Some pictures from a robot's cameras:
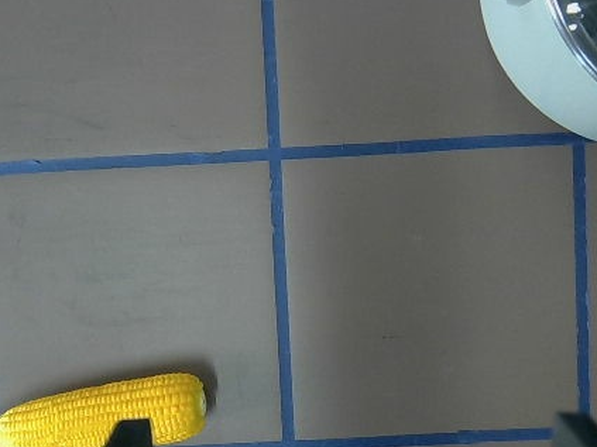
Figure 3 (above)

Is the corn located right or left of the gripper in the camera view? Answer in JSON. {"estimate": "left"}
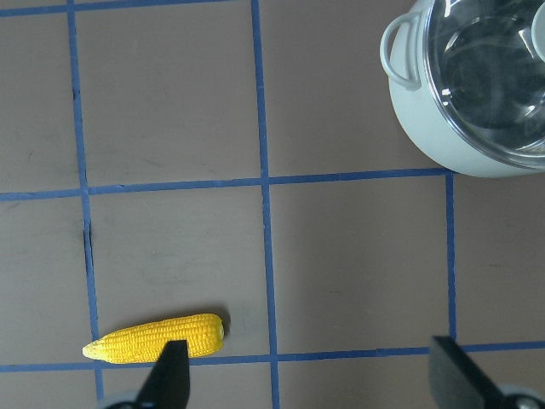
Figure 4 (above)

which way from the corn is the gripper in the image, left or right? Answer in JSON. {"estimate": "right"}
